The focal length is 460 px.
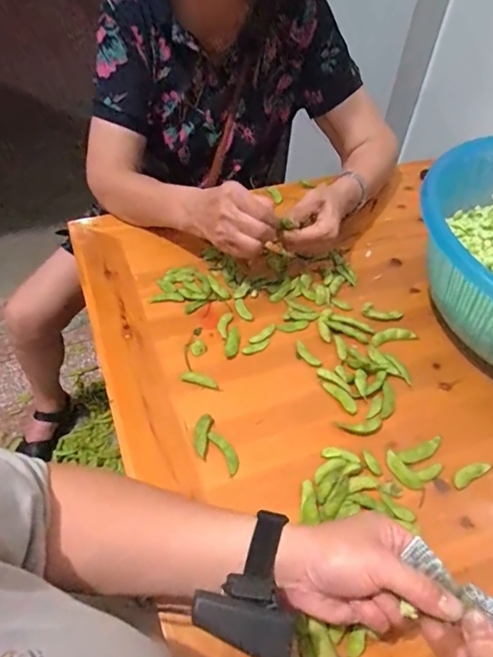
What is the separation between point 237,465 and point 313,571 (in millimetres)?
153

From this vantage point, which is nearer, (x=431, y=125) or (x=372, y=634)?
(x=372, y=634)

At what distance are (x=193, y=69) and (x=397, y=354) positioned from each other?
0.555 m

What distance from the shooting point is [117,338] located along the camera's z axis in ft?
1.888

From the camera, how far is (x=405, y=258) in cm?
70.7

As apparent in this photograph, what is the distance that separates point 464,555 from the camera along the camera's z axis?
1.395ft

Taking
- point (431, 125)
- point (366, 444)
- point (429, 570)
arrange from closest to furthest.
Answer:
point (429, 570), point (366, 444), point (431, 125)

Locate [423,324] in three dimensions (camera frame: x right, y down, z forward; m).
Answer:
(0.236, -0.006, 0.618)

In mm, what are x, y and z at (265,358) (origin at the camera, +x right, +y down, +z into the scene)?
(24, 37, 569)

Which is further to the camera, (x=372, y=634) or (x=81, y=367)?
(x=81, y=367)

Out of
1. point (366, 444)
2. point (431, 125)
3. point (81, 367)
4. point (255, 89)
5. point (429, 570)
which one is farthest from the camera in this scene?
point (81, 367)

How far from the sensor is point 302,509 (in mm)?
443

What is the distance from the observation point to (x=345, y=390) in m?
0.538

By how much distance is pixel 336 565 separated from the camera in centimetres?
32.5

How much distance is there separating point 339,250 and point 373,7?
1.798ft

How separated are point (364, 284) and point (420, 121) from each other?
2.148ft

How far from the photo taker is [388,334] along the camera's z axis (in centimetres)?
59.5

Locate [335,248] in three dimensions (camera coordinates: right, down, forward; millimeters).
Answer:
(138, -124, 715)

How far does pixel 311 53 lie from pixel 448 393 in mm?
590

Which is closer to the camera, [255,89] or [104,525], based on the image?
[104,525]

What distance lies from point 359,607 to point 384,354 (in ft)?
1.000

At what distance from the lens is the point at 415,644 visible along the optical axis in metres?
0.377

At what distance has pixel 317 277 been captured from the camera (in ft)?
2.166
